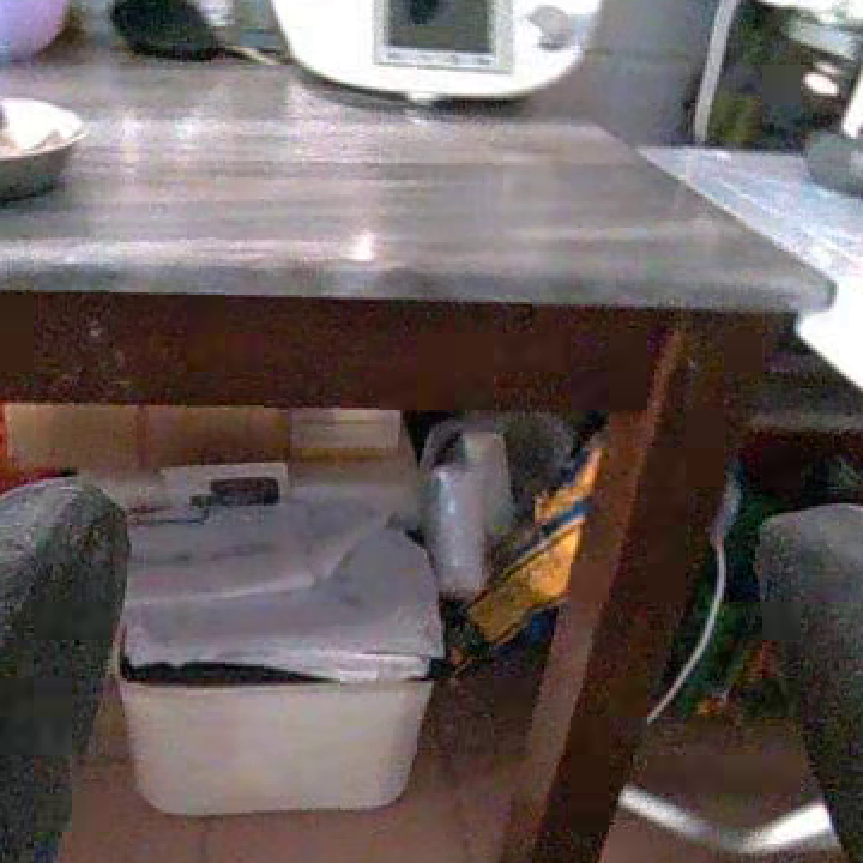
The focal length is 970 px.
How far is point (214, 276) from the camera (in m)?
0.45
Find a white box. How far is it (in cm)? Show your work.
Pixel: (305, 744)
Edges: (130, 746), (415, 748)
Span in pixels = sqrt((415 - 130)^2 + (748 - 746)^2) = 285 px
Real span: about 29.1 cm
Distance = focal length * real span / span in pixels = 970 * 29.1 / 285 = 99.0 cm
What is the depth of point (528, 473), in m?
1.08
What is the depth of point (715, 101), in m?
0.84
